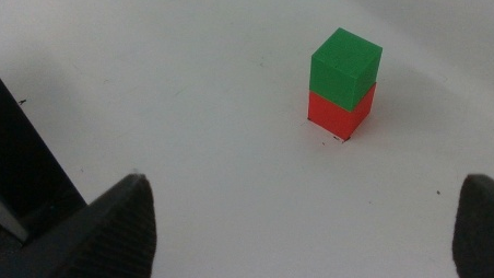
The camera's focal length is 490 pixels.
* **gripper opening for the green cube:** 0.07 metres
